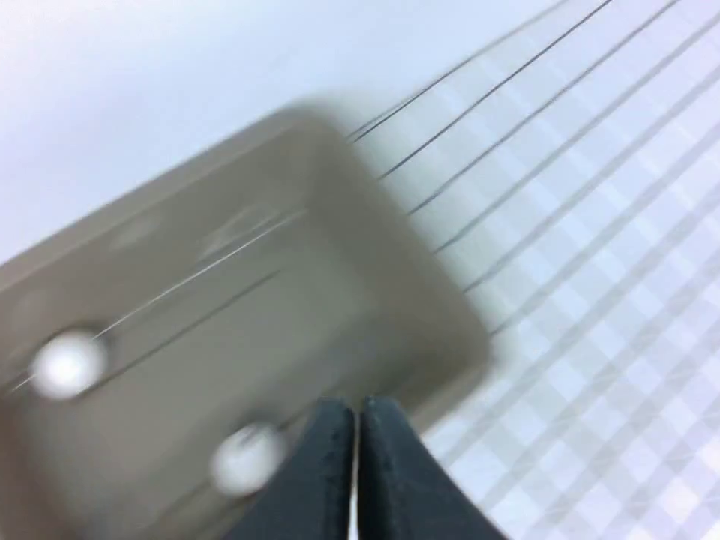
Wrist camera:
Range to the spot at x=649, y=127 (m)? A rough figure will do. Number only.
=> 0.61
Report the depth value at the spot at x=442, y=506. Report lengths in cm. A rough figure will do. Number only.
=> 8
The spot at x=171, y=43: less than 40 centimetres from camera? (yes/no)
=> Yes.
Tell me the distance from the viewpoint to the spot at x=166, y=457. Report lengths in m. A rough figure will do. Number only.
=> 0.45
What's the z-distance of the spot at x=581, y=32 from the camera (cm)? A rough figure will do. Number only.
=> 63
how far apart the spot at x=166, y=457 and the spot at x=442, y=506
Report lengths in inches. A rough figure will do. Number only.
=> 16
